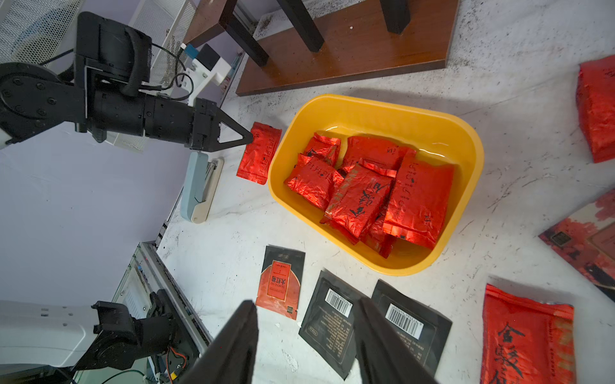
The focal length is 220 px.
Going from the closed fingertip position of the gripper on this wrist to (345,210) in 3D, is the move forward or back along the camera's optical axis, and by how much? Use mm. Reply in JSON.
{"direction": "forward", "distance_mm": 161}

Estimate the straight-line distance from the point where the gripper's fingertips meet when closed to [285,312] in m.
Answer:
0.259

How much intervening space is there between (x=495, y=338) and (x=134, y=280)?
769 mm

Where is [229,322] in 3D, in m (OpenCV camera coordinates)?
(-0.028, 0.047, 0.080)

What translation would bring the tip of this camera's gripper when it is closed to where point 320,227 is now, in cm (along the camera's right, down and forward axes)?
(2.0, -0.6, 16.1)

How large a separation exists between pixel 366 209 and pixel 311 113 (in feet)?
0.571

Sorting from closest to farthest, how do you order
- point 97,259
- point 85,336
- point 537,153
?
point 537,153, point 85,336, point 97,259

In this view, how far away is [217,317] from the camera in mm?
396

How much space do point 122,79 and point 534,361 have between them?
47.8 centimetres

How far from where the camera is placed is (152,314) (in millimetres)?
482

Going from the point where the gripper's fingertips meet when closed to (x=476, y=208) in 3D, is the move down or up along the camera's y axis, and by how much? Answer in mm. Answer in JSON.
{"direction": "up", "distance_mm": 29}

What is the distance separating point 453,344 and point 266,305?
24.5cm

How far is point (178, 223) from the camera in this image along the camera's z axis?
0.566 m

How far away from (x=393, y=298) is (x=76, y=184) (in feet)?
2.339

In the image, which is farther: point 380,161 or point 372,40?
point 372,40

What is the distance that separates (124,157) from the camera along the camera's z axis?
0.566 m

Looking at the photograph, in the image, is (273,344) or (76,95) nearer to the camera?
(76,95)

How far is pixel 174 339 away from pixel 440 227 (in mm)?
506

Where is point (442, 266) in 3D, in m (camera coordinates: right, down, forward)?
(0.152, 0.080, 0.236)

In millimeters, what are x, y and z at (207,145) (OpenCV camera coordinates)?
(-141, -58, 316)

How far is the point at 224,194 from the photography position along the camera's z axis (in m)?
0.491

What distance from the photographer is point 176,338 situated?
42.3cm

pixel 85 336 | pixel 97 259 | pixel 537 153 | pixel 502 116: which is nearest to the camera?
pixel 537 153

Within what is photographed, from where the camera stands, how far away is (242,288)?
38.3cm

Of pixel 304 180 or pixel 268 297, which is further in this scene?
pixel 268 297

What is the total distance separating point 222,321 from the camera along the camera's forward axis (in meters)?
0.386

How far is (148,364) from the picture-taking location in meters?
0.465
